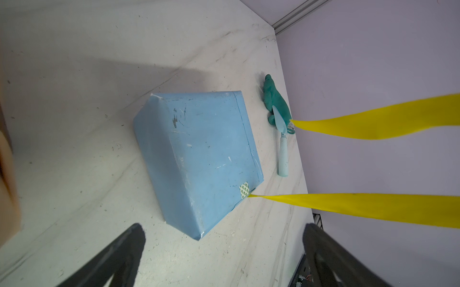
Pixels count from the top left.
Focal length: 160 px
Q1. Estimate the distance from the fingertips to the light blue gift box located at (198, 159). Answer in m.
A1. 0.081 m

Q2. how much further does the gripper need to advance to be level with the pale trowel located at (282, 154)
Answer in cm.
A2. 32.5 cm

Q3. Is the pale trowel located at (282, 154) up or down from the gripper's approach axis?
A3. down

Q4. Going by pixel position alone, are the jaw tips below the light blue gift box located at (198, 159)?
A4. yes

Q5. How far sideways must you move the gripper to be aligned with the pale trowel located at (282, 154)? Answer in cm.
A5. 15.8 cm right

